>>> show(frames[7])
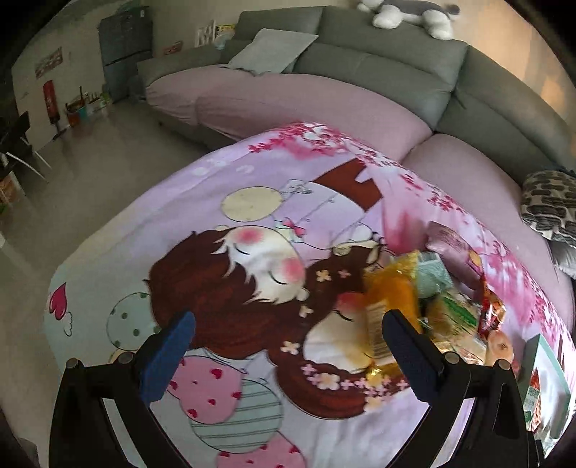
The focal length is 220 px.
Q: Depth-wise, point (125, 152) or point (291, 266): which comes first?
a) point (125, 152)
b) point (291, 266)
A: b) point (291, 266)
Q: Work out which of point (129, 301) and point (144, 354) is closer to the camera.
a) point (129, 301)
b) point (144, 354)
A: b) point (144, 354)
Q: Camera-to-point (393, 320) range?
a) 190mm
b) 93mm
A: b) 93mm
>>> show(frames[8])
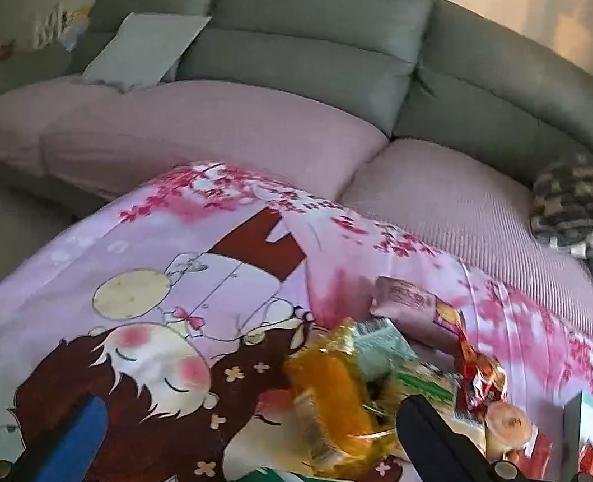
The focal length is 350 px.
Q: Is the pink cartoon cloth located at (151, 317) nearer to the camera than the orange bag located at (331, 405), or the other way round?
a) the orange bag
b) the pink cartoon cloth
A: a) the orange bag
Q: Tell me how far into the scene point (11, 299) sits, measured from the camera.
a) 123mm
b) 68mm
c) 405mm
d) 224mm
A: d) 224mm
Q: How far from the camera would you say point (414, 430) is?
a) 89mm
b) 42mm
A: a) 89mm
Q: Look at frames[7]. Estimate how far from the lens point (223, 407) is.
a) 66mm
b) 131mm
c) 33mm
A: b) 131mm
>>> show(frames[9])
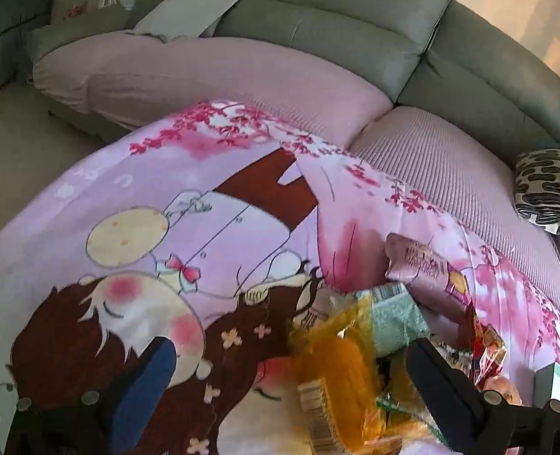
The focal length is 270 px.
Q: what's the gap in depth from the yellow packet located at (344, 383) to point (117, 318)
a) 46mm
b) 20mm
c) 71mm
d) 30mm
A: d) 30mm
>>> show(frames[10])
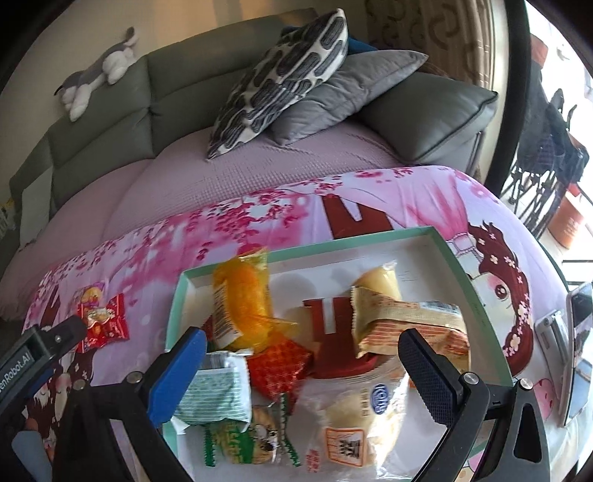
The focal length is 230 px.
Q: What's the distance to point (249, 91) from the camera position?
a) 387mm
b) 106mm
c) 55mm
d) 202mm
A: a) 387mm
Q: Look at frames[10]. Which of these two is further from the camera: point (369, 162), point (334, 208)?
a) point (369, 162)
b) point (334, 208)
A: a) point (369, 162)
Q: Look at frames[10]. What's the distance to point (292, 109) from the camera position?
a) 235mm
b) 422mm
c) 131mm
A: b) 422mm
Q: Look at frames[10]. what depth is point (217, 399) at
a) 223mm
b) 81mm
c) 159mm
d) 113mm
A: d) 113mm
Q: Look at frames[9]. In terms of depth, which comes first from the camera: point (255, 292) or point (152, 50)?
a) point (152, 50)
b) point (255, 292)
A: b) point (255, 292)
